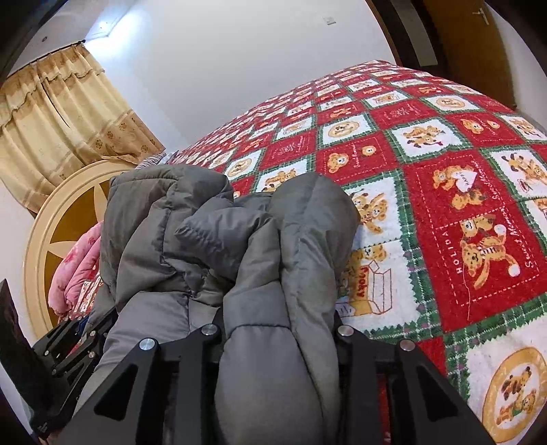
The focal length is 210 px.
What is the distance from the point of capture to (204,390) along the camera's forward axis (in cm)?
4.7

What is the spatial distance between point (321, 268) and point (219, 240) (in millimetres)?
55

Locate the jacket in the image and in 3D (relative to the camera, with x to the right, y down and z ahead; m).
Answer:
[284,260], at (0.004, 0.012, 0.098)

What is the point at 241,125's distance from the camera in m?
0.758

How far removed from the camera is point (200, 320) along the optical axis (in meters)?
0.111

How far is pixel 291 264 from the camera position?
3.75 inches

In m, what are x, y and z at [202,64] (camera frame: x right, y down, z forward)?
(-0.739, -1.721, 1.489)

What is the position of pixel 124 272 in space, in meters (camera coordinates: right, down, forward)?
(-0.104, 0.025, 0.115)

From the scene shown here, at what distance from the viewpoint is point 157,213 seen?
0.396ft

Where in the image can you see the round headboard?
[62, 219]

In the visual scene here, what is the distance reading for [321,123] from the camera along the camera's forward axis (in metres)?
0.328

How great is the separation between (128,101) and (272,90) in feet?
5.001

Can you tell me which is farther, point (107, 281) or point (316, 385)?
point (107, 281)

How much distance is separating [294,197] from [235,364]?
0.093 metres

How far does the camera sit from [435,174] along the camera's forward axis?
13.5cm

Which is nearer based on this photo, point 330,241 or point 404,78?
point 330,241

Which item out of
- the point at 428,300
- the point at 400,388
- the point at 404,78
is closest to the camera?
the point at 400,388

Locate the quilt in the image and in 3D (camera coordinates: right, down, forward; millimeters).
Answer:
(444, 171), at (144, -55, 130)

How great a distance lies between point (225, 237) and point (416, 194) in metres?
0.144

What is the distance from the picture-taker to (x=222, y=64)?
149.6cm
